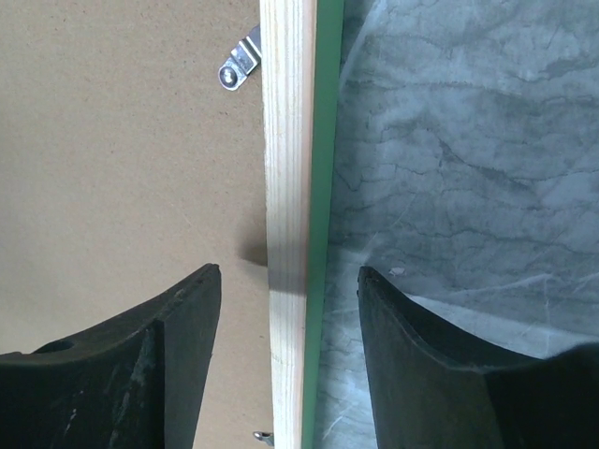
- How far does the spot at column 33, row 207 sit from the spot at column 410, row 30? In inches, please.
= 8.3
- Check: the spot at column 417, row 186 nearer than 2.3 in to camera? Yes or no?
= no
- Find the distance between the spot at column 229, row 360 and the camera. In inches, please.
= 8.3
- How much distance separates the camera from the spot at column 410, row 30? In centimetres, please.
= 10.4
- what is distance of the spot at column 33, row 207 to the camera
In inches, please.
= 8.6
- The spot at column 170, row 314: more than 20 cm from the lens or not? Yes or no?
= no
